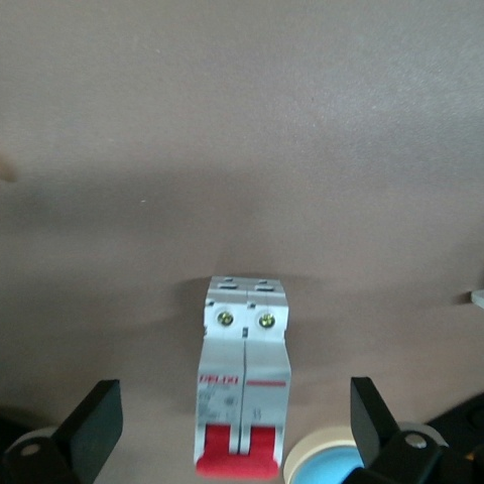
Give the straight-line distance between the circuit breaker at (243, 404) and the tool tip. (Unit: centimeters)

1.4 cm.

